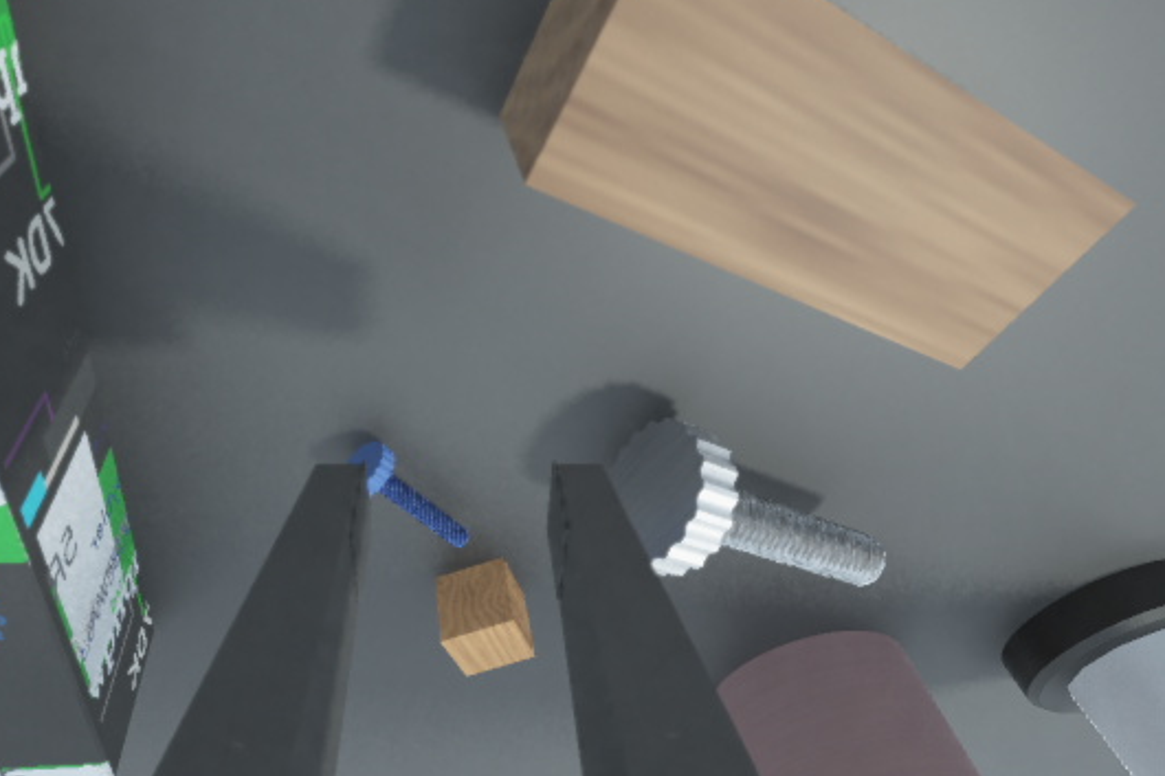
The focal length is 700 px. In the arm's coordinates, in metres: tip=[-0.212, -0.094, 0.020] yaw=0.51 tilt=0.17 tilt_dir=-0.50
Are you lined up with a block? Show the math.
Block: pixel (788, 139)
Where the gripper would land: (441, 339)
Offset right in the image ~ 0.051 m
Offset up in the image ~ 0.055 m
Image right, in the arm's axes = (cos(yaw), sin(yaw)) = (cos(0.51), sin(0.51)) = (0.873, 0.488)
Image up, in the arm's axes = (-sin(yaw), cos(yaw)) = (-0.488, 0.873)
Move = offset right * image right + offset up * image up = 0.051 * (0.873, 0.488) + 0.055 * (-0.488, 0.873) = (0.018, 0.073) m
New position = tip + move = (-0.212, -0.094) + (0.018, 0.073) = (-0.194, -0.021) m
Length of the move = sqrt(0.018**2 + 0.073**2) = 0.075 m
Lined up (within 0.02 m)? 0.075 >= 0.02, so no
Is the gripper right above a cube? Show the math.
Cube: pixel (482, 616)
Where the gripper would land: (441, 339)
Offset right in the image ~ 0.009 m
Offset up in the image ~ -0.086 m
Image right, in the arm's axes = (cos(yaw), sin(yaw)) = (cos(0.51), sin(0.51)) = (0.873, 0.488)
Image up, in the arm's axes = (-sin(yaw), cos(yaw)) = (-0.488, 0.873)
Move = offset right * image right + offset up * image up = 0.009 * (0.873, 0.488) + (-0.086) * (-0.488, 0.873) = (0.050, -0.071) m
New position = tip + move = (-0.212, -0.094) + (0.050, -0.071) = (-0.162, -0.165) m
Length of the move = sqrt(0.050**2 + (-0.071)**2) = 0.087 m
Lined up (within 0.02 m)? 0.087 >= 0.02, so no
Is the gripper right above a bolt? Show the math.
Bolt: pixel (405, 495)
Where the gripper would land: (441, 339)
Offset right in the image ~ -0.011 m
Offset up in the image ~ -0.042 m
Image right, in the arm's axes = (cos(yaw), sin(yaw)) = (cos(0.51), sin(0.51)) = (0.873, 0.488)
Image up, in the arm's axes = (-sin(yaw), cos(yaw)) = (-0.488, 0.873)
Move = offset right * image right + offset up * image up = -0.011 * (0.873, 0.488) + (-0.042) * (-0.488, 0.873) = (0.011, -0.042) m
New position = tip + move = (-0.212, -0.094) + (0.011, -0.042) = (-0.201, -0.136) m
Length of the move = sqrt(0.011**2 + (-0.042)**2) = 0.043 m
Lined up (within 0.02 m)? 0.043 >= 0.02, so no
